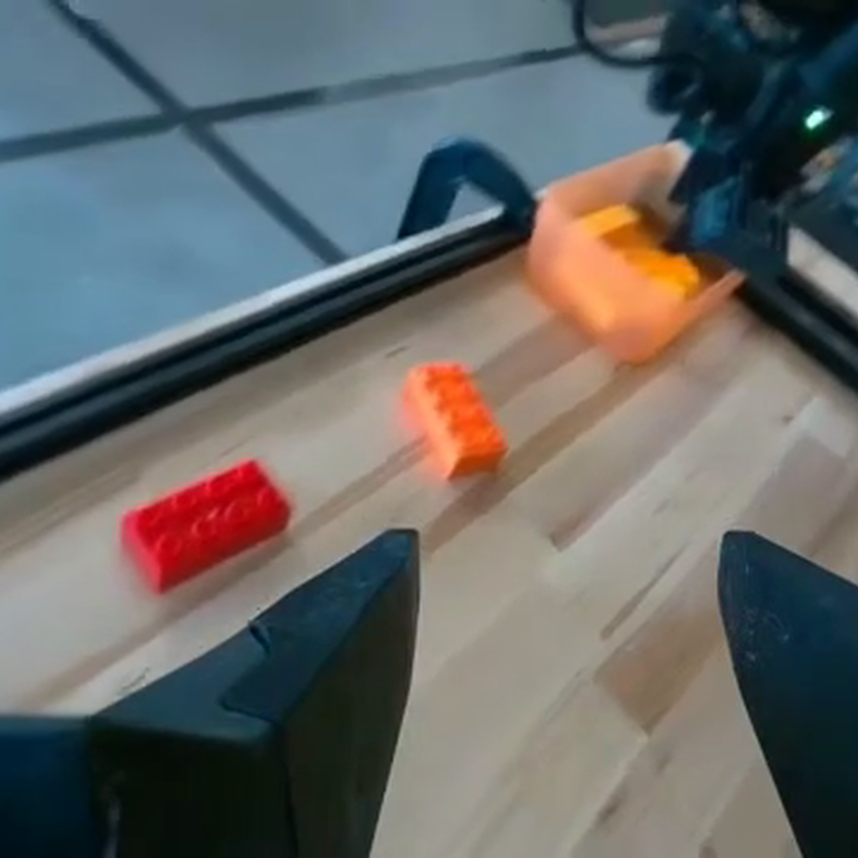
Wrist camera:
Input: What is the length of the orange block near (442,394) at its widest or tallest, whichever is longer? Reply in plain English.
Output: Around 67 millimetres long.
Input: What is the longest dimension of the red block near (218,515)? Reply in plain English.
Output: It's about 63 millimetres long.
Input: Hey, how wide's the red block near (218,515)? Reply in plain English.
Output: 32 millimetres or so.
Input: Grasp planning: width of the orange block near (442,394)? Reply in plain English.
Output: 37 millimetres or so.
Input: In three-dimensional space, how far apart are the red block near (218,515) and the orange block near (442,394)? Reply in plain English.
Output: I get 138 millimetres.
